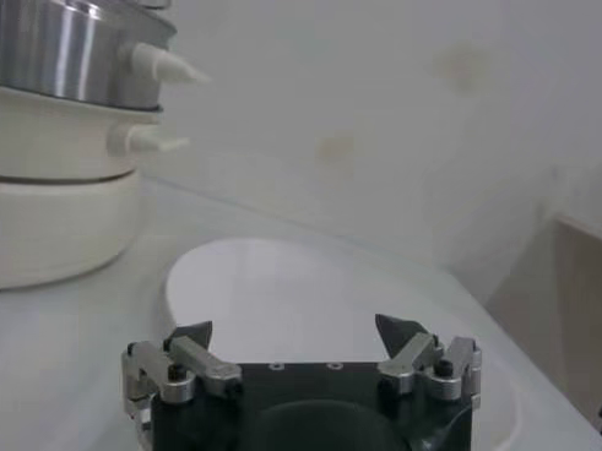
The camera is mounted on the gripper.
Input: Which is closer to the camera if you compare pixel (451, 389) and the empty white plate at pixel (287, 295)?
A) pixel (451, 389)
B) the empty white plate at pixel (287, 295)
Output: A
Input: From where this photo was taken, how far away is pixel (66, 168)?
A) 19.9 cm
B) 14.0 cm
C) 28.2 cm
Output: C
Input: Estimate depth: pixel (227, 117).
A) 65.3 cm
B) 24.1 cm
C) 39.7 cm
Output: A
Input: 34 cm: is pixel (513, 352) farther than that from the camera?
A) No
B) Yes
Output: B
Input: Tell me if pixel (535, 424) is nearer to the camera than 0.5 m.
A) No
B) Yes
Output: B
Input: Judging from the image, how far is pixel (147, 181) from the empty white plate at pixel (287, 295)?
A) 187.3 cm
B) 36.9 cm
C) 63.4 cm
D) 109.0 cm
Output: B
